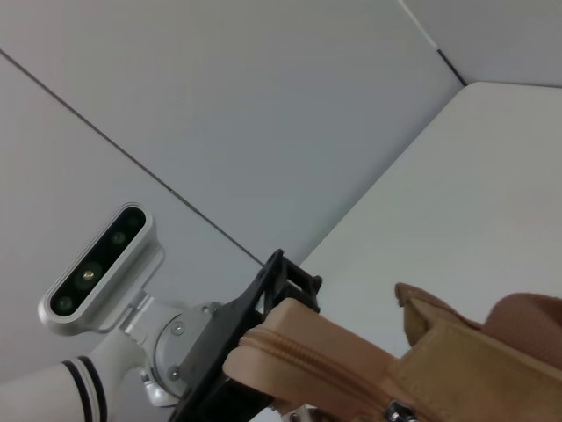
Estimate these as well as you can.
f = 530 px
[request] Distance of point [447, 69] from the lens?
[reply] ~0.766 meters
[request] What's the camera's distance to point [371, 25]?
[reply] ~0.721 meters
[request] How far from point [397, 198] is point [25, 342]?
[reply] ~0.532 meters
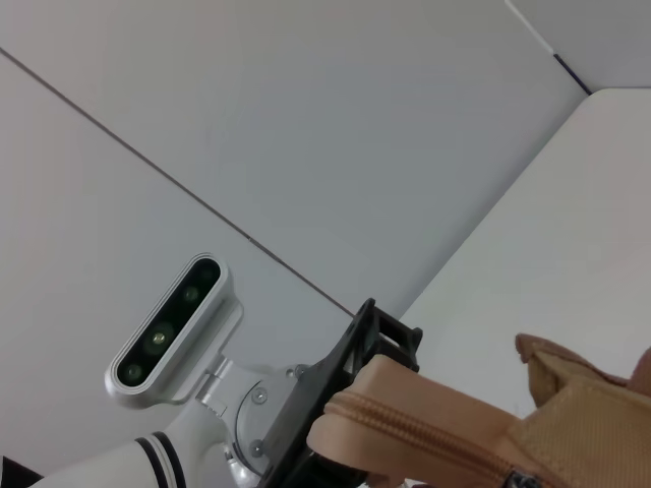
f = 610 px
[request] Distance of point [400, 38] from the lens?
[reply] ~0.695 meters
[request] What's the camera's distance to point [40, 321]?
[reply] ~0.687 meters
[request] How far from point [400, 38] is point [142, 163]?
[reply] ~0.317 meters
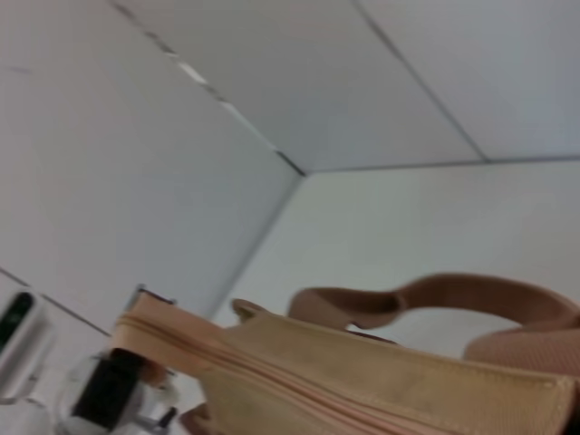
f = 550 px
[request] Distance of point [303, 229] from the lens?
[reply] ~0.860 meters
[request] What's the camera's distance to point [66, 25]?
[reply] ~0.756 meters
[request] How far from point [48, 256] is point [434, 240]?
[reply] ~0.518 meters
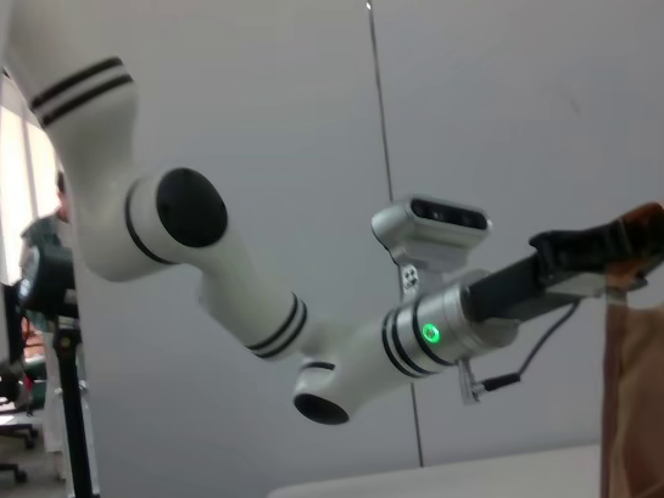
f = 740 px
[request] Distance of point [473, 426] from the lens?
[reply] ~0.896 meters
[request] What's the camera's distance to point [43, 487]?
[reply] ~3.843 meters
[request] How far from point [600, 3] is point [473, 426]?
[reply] ~0.536 meters
